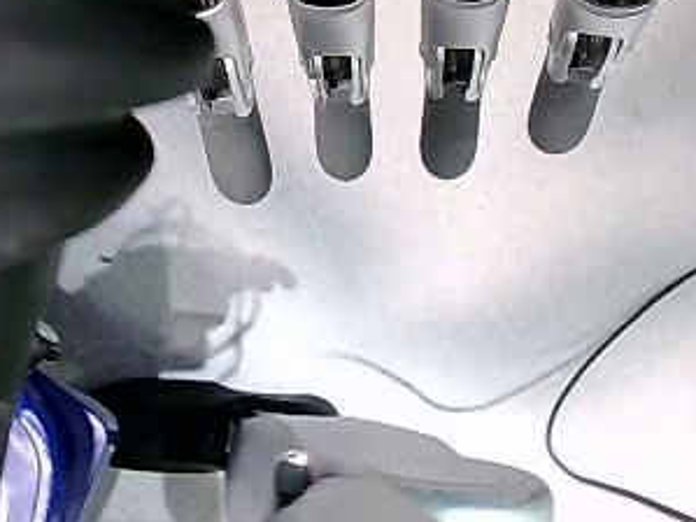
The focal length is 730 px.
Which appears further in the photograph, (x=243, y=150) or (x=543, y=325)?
(x=543, y=325)

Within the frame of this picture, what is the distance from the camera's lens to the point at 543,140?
0.618ft

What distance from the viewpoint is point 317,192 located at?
2.199 feet

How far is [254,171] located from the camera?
0.579ft

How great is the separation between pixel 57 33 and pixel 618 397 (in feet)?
2.28

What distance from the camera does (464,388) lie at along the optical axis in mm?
651

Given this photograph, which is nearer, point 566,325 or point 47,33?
point 47,33

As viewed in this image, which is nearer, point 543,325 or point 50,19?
point 50,19

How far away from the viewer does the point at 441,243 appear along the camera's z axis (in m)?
0.67

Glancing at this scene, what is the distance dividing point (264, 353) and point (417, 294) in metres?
0.15

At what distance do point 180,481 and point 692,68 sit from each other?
0.60 metres

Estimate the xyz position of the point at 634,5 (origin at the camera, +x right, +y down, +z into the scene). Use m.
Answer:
(0.052, -0.046, 0.137)

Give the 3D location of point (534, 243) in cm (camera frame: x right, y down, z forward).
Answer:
(17.2, -1.6, 67.7)

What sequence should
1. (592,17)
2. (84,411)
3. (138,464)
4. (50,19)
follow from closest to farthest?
(50,19), (592,17), (84,411), (138,464)

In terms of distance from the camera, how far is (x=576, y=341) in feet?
2.18

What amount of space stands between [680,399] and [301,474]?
513 millimetres

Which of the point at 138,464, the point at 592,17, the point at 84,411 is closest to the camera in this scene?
the point at 592,17

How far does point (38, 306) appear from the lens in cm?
6.4

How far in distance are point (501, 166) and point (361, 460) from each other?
487 mm

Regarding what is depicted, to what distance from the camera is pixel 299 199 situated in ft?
2.19

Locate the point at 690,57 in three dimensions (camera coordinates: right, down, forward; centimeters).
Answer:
(32.8, -19.3, 71.7)

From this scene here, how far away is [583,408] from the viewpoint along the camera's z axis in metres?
0.67

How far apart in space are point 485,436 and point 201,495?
0.25 m
